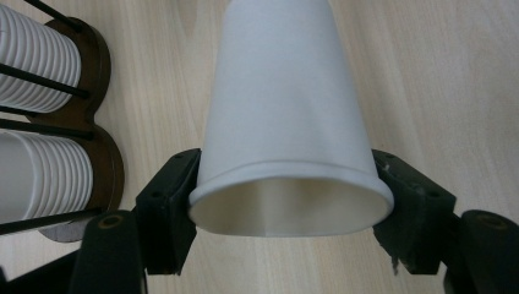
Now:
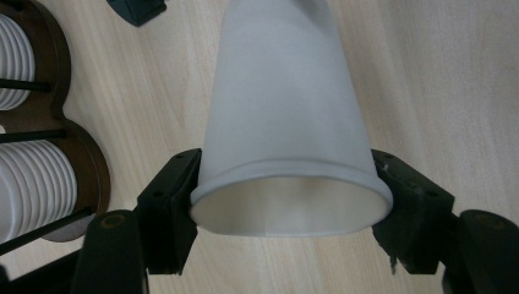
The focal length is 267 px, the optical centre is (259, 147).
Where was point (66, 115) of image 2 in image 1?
[96, 121]
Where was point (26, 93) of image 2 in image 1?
[67, 97]
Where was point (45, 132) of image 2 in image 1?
[75, 131]
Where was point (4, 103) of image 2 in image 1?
[46, 105]
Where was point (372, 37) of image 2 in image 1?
[376, 66]
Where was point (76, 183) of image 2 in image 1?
[92, 182]
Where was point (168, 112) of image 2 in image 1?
[188, 122]
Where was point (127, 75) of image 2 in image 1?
[157, 89]
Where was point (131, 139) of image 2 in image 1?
[151, 145]
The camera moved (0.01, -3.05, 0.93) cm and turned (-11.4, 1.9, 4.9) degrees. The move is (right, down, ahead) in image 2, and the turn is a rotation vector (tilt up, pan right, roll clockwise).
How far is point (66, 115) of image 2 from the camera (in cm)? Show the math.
In image 1: (96, 121)
Lens distortion: small
Corrected for the turn = (96, 121) rotated by (11.4, -1.9, -4.9) degrees = (73, 80)
Disparity in y = 80 - 115 = -35 px
Pixels from centre = 80 - 147 = -67 px
Depth = (focal length * move down - pixels from centre * move ahead) / disparity = (267 * (-3.05) - (-67) * 0.93) / (-35) = (-814.35 - (-62.31)) / (-35) = -752.04 / (-35) = 21.5 cm
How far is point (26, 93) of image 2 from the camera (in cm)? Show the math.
In image 1: (67, 97)
Lens distortion: small
Corrected for the turn = (67, 97) rotated by (11.4, -1.9, -4.9) degrees = (36, 56)
Disparity in y = 56 - 93 = -37 px
Pixels from centre = 56 - 147 = -91 px
Depth = (focal length * move down - pixels from centre * move ahead) / disparity = (267 * (-3.05) - (-91) * 0.93) / (-37) = (-814.35 - (-84.63)) / (-37) = -729.72 / (-37) = 19.7 cm
